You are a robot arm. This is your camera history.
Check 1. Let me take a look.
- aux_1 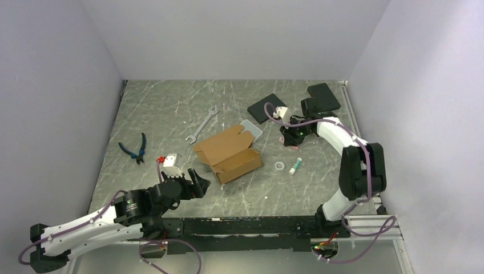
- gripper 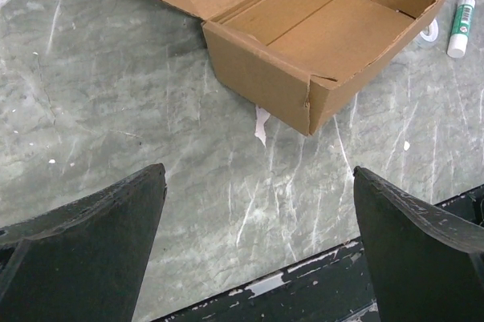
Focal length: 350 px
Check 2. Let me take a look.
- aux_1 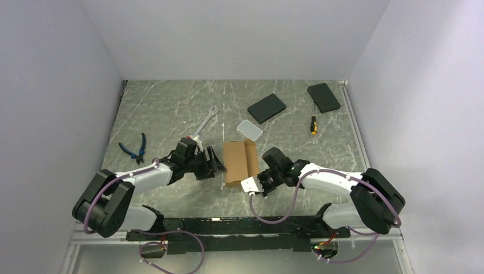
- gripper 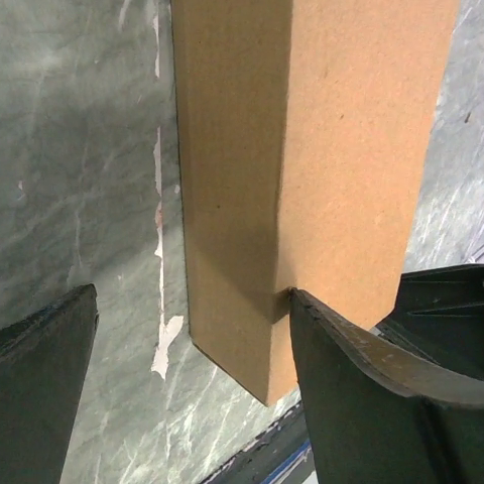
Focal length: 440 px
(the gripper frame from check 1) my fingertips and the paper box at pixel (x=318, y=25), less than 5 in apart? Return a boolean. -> false
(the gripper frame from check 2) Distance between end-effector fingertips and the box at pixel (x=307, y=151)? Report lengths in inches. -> The gap is 2.4 in.
